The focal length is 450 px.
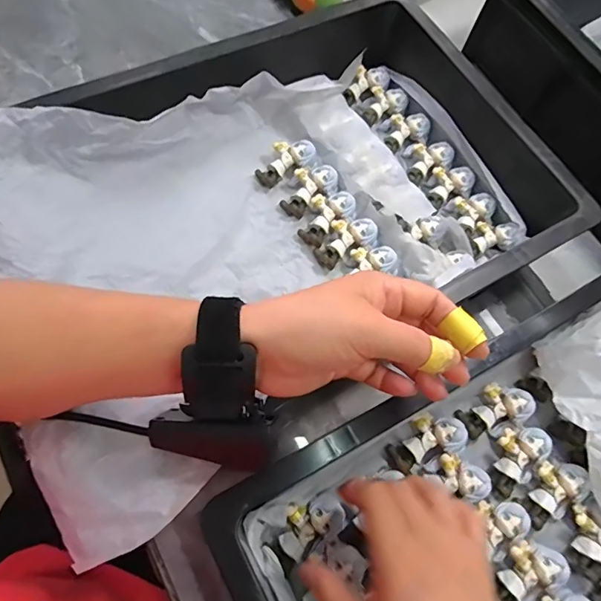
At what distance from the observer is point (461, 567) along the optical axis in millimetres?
239

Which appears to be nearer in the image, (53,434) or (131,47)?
(53,434)

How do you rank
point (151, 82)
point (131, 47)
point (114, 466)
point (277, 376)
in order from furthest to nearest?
1. point (131, 47)
2. point (151, 82)
3. point (114, 466)
4. point (277, 376)

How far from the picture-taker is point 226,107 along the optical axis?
434mm

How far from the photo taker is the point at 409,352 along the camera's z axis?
0.725 ft

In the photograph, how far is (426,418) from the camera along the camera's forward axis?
1.218ft

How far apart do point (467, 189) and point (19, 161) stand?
1.312ft

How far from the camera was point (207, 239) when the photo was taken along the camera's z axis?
40.3cm

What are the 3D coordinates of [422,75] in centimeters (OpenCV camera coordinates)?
(13.3, -24.6, 50.1)

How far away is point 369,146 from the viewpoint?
45.0 centimetres

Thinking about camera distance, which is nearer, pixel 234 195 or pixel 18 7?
pixel 234 195

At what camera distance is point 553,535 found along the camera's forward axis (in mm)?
363

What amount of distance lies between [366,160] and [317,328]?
11.13 inches

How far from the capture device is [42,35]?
0.54m

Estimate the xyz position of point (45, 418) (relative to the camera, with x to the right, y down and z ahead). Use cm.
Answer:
(-14.9, 6.9, 26.4)

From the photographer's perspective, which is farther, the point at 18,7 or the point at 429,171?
the point at 18,7

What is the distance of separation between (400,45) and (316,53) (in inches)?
3.51

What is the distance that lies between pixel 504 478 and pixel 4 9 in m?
0.76

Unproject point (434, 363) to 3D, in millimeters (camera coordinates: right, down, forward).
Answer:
(69, 32, 231)

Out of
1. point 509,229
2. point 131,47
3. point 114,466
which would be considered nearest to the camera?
point 114,466

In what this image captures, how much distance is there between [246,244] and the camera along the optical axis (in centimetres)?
41.8

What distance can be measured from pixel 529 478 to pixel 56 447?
353 millimetres

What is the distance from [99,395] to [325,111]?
1.150ft
